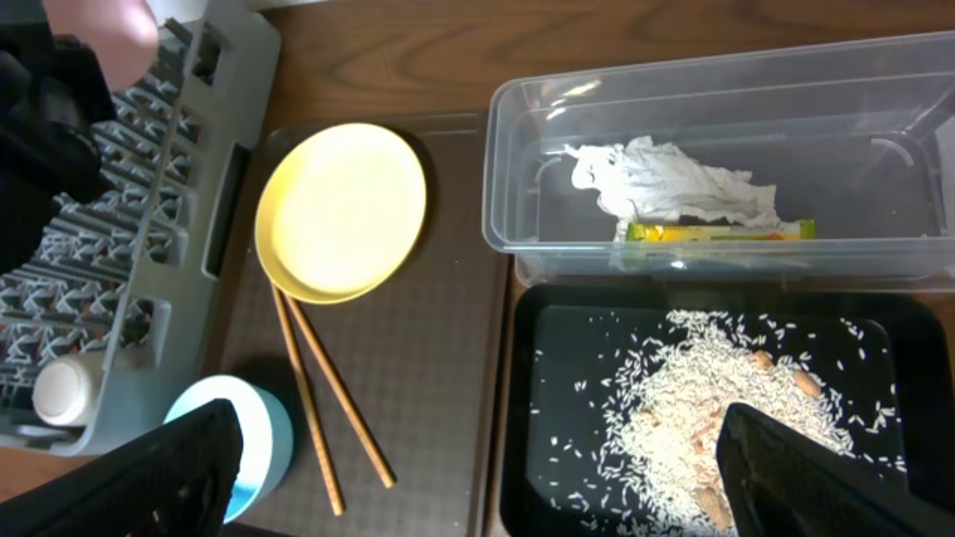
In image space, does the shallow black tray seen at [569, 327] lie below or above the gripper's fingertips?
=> In the picture, the shallow black tray seen at [569, 327] is above the gripper's fingertips.
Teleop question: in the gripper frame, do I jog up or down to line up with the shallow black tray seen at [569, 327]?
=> For pointing at the shallow black tray seen at [569, 327], the required vertical shift in the tool frame is down.
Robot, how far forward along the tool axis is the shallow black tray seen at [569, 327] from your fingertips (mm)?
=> In the pointing direction, the distance still to close between the jaws and the shallow black tray seen at [569, 327] is 266 mm.
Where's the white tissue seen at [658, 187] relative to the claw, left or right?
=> To grasp the white tissue seen at [658, 187], the jaws have to slide right.
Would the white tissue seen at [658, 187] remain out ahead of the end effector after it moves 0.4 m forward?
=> no
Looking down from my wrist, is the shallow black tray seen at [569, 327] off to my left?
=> no
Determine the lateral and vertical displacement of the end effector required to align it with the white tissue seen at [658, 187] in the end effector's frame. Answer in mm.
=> The in-plane displacement from the gripper axis to the white tissue seen at [658, 187] amounts to 144 mm to the right and 30 mm down.
